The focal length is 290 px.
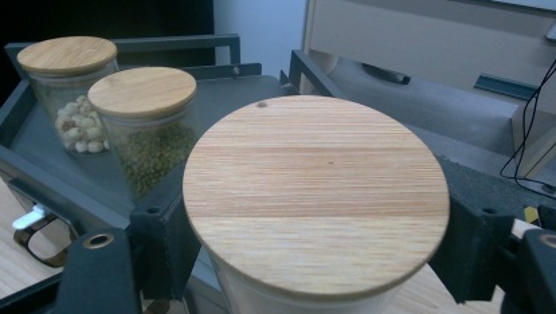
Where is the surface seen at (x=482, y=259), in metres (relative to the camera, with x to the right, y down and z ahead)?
(0.047, 0.024, 0.066)

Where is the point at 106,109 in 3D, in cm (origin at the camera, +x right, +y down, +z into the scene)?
(-9.6, -2.7, 16.5)

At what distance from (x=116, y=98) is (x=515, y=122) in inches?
87.49

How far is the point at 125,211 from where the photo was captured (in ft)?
0.679

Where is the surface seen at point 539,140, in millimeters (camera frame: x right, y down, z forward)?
(1139, -73, 1254)

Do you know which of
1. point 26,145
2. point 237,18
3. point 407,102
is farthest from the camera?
point 407,102

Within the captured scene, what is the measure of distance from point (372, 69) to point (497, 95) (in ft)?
3.739

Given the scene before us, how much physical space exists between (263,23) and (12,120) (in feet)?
4.209

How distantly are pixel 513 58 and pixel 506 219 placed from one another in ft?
4.901

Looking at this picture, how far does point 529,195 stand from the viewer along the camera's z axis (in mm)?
1305

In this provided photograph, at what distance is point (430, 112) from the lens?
1839mm

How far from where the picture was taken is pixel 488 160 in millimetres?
1505

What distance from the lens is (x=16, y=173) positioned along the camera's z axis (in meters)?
0.211

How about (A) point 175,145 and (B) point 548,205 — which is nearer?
(A) point 175,145

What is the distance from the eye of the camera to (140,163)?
0.186 meters

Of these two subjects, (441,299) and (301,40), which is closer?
(441,299)

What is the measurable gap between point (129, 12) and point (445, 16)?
1.407 meters

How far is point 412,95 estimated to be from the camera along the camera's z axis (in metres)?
1.977

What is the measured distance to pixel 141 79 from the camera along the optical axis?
193 millimetres

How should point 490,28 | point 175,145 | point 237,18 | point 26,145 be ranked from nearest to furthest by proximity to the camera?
point 175,145, point 26,145, point 490,28, point 237,18

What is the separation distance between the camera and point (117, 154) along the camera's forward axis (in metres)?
0.190

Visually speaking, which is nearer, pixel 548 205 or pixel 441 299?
pixel 441 299

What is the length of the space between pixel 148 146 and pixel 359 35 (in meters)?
1.379
